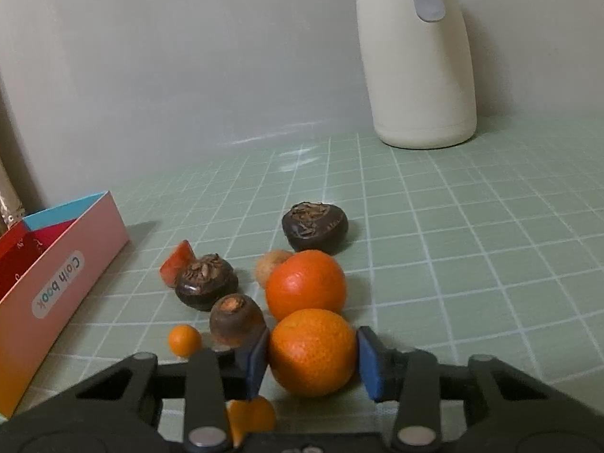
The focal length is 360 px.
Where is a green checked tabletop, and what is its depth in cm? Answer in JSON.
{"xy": [537, 236], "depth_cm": 21.1}
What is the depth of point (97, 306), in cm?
25.5
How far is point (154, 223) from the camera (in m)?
0.370
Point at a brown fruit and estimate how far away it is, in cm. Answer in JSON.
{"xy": [236, 321], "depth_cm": 17.6}
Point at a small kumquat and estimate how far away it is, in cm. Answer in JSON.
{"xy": [184, 340], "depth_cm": 18.3}
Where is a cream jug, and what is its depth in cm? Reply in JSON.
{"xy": [417, 64], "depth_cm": 32.1}
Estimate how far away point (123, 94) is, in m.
0.504
